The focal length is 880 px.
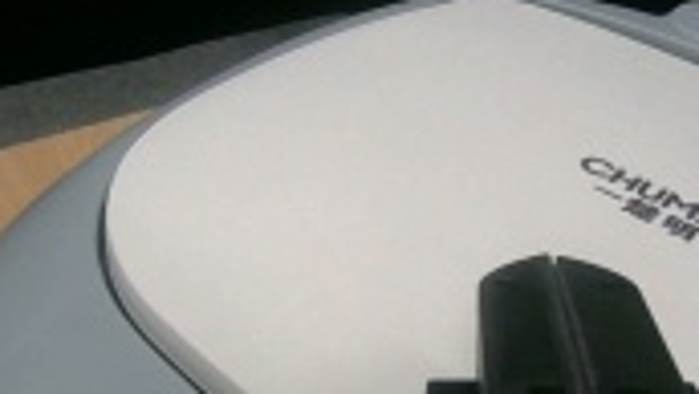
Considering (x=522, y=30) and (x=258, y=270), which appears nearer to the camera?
(x=258, y=270)

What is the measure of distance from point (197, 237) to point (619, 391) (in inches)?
3.19

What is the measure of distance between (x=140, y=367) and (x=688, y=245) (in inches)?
3.65

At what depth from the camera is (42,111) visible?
157.5cm

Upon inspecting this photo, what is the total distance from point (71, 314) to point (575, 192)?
0.286 ft

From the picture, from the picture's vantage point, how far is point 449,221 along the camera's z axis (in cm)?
14.9

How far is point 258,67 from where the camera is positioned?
7.33 inches

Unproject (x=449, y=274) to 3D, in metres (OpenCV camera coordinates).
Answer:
(0.016, 0.012, 0.136)

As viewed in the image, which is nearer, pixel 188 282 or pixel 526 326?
pixel 526 326

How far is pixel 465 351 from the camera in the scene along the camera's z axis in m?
0.110

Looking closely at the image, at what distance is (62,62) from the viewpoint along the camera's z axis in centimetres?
158.5

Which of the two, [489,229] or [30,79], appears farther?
[30,79]

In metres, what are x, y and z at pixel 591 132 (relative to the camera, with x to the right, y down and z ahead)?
(0.049, -0.013, 0.175)

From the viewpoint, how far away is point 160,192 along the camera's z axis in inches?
5.90

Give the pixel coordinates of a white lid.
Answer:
(579, 245)

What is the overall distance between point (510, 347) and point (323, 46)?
0.121 m

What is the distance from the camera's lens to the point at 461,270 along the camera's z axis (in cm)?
13.6

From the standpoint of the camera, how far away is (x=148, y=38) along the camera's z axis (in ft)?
5.401
